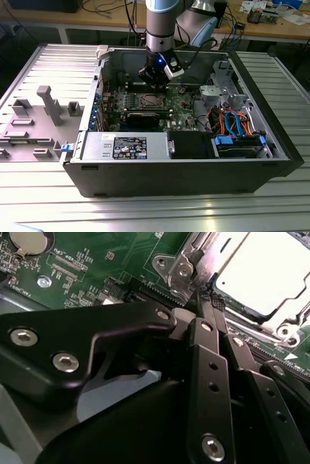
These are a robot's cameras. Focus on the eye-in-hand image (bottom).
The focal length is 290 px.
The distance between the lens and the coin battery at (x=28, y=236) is 0.151 metres.
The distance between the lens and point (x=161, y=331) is 0.105 metres.
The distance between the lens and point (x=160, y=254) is 0.153 metres.
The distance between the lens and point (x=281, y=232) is 0.130 metres.
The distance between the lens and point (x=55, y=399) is 0.071 metres.
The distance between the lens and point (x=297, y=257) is 0.136 metres.
